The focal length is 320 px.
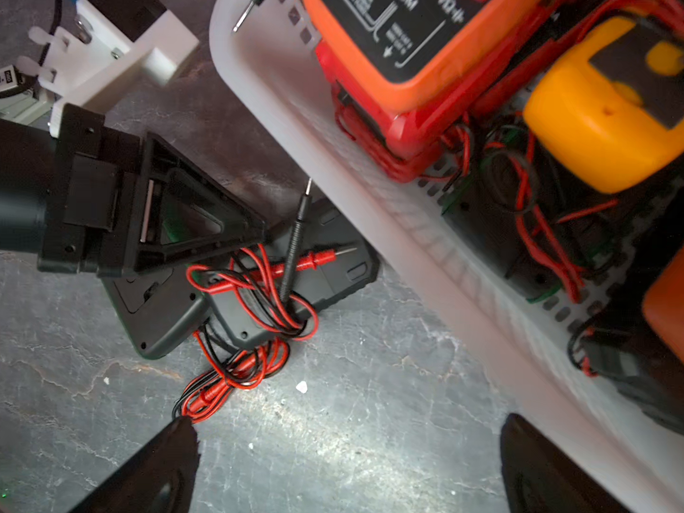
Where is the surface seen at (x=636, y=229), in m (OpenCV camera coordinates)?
(0.182, -0.016, 0.195)

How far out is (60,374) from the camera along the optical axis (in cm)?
31.0

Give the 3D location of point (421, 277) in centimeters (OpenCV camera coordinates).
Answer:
(3.3, 0.8, 13.3)

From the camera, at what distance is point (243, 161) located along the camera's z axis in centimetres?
27.2

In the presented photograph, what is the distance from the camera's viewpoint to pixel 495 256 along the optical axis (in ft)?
0.602

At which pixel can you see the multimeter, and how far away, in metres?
(338, 265), 0.219 metres

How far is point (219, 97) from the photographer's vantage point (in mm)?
280

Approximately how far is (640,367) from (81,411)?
1.386ft

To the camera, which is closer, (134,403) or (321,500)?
(321,500)

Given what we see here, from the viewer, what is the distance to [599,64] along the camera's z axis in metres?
0.139

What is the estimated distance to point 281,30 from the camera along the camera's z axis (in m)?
0.186

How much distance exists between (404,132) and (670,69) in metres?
0.113

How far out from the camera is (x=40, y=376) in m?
0.315

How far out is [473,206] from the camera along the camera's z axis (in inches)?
7.41

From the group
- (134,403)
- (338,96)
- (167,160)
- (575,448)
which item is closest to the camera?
(575,448)

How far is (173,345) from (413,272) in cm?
20.8

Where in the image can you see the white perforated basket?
(386,181)

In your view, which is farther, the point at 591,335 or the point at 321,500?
the point at 321,500

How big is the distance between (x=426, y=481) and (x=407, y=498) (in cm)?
1.9
